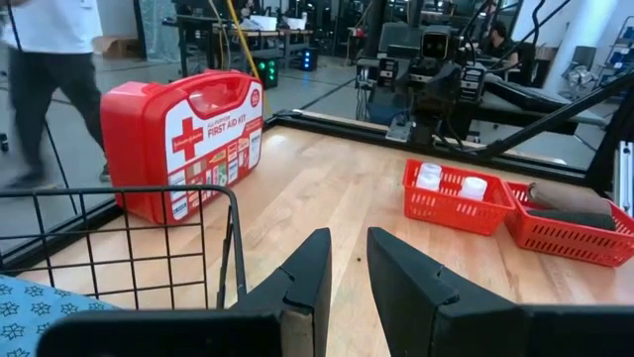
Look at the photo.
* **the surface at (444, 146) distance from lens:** 75 cm
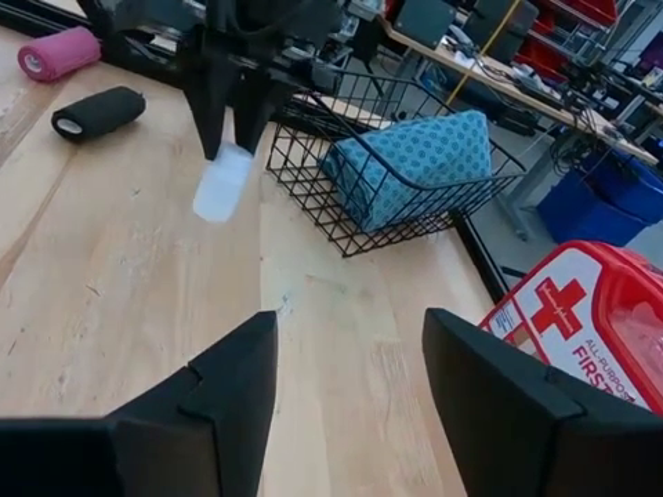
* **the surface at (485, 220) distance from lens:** 291 cm
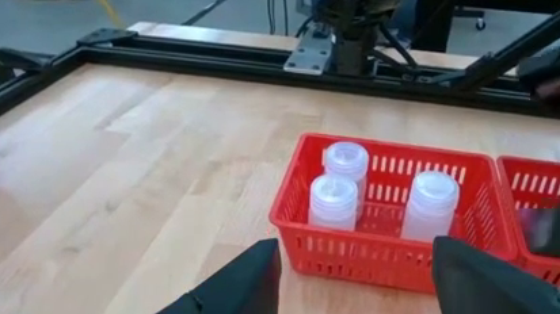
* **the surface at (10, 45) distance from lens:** 292 cm
